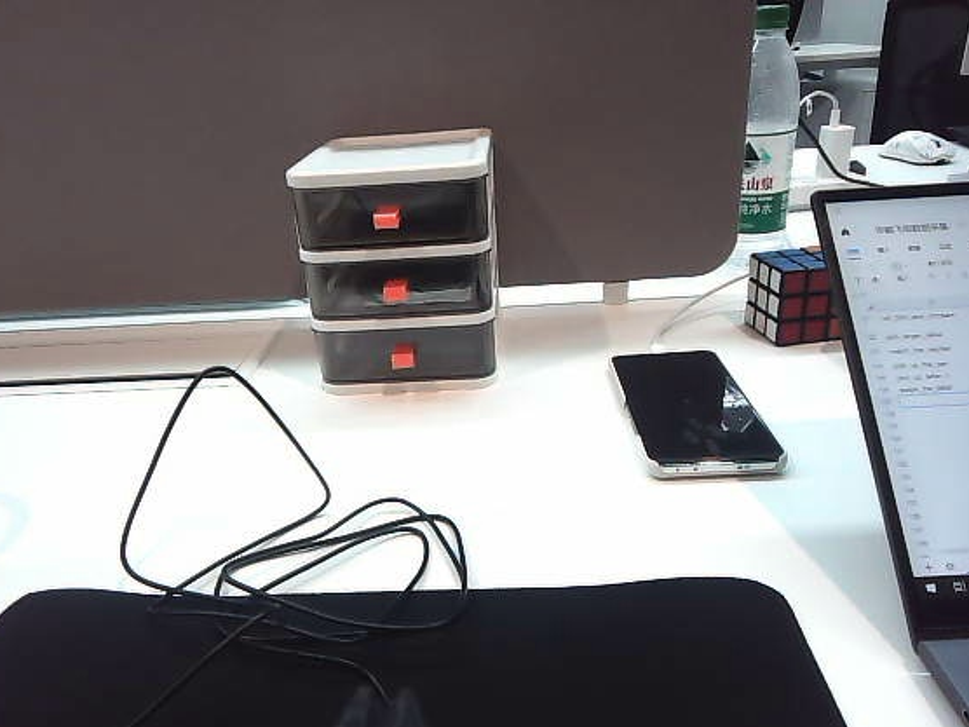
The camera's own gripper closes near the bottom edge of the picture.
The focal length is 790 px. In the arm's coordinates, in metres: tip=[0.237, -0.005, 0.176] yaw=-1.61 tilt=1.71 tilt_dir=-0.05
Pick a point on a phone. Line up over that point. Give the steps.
Phone: at (696, 414)
Where the gripper would land: below the picture
Gap right in the picture ≈ 0.140 m
Gap up in the picture ≈ 0.380 m
Picture right, in the arm's axes = (cos(yaw), sin(yaw)) = (cos(-1.61), sin(-1.61)) = (-0.039, -0.999)
Picture up, in the arm's axes = (-sin(yaw), cos(yaw)) = (0.999, -0.039)
Move = gap right · picture right + gap up · picture up = 0.140 · (-0.039, -0.999) + 0.380 · (0.999, -0.039) = (0.374, -0.155) m
Target = tip + move = (0.237, -0.005) + (0.374, -0.155) = (0.611, -0.160) m
Length of the move = √(0.374² + (-0.155)²) = 0.405 m
Lined up before the move (within 0.02 m)? 0.405 ≥ 0.02, so no
